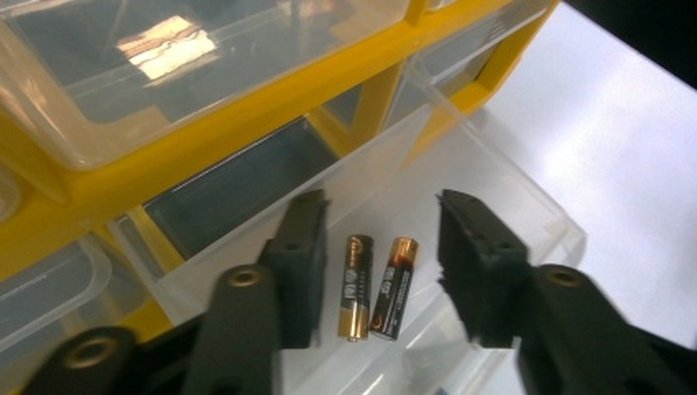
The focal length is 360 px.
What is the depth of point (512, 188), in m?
0.256
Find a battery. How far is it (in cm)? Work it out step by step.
Position in the image: (385, 323)
Endpoints: (382, 336), (407, 237)
Apparent size = √((407 − 382)² + (336 − 237)²) = 102 px
Actual size ≈ 4.9 cm
Distance from the camera = focal length × actual size ÷ apparent size = 360 × 4.9 ÷ 102 = 17.3 cm
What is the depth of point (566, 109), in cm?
30.4
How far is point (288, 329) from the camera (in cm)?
7.8
